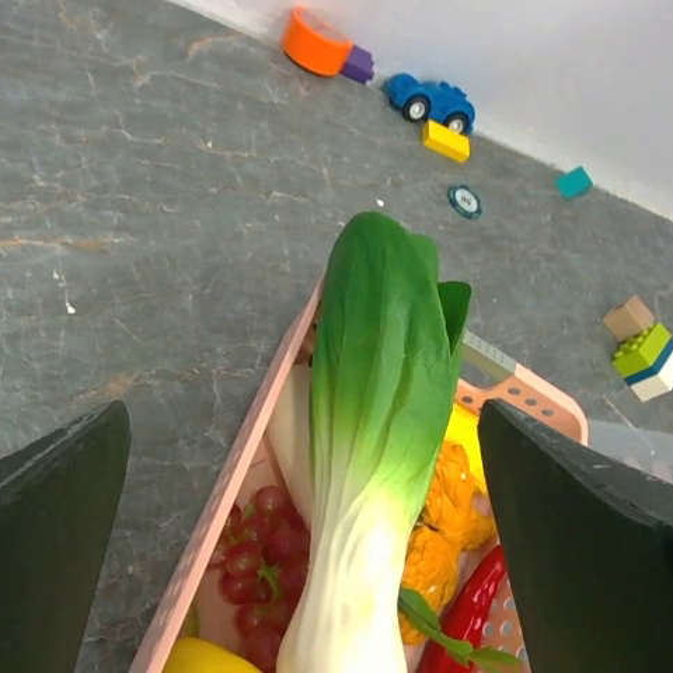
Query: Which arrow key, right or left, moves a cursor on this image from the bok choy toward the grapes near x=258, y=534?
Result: left
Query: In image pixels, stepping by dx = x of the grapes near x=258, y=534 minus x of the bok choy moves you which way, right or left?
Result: left
